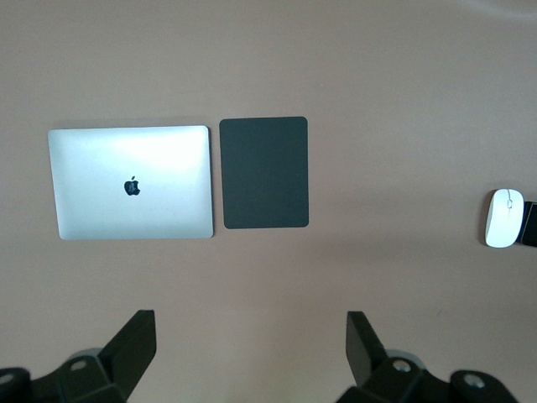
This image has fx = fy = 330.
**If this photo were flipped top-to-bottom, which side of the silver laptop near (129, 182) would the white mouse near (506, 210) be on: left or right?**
right

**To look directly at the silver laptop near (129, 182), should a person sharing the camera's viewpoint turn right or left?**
left

